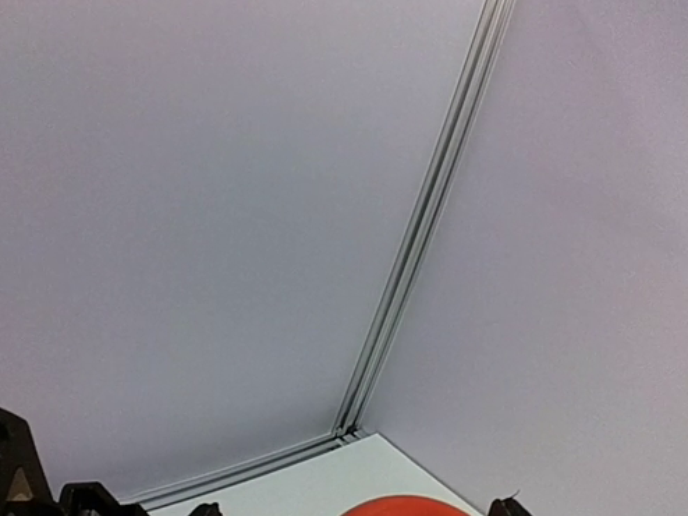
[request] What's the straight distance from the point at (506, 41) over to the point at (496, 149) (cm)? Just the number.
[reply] 17.8
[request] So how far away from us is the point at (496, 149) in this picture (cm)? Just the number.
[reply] 67.2
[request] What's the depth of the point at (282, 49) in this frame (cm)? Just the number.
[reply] 46.0
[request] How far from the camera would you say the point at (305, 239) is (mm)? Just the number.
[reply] 598
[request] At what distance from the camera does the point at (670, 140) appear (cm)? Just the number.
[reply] 49.5
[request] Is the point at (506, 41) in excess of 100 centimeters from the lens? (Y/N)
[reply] N
